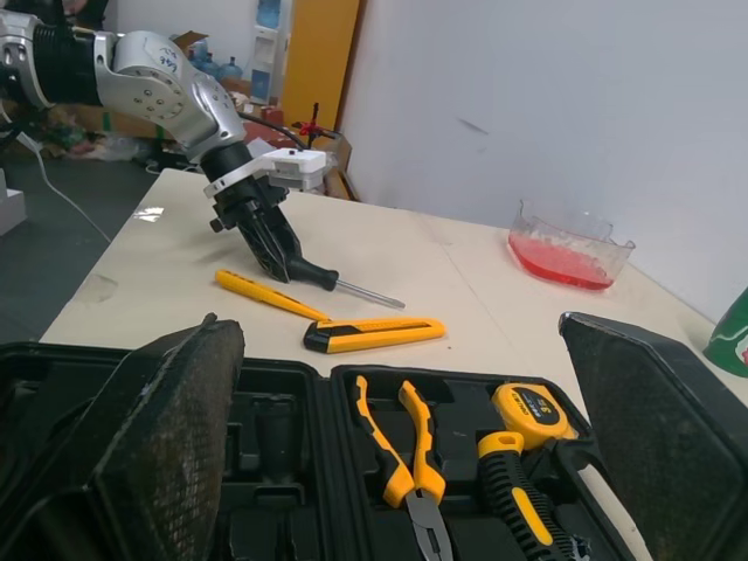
how wide the yellow utility knife at pixel (x=329, y=338) is in centimeters? Just the number. -> 2.6
